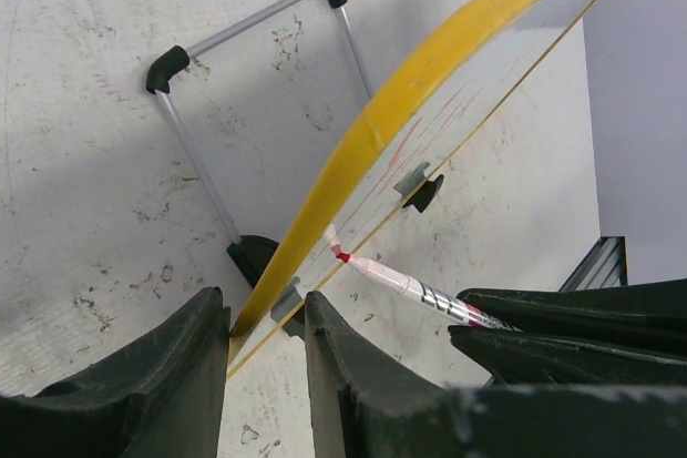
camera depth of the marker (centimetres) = 21
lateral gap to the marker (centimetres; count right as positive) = 5
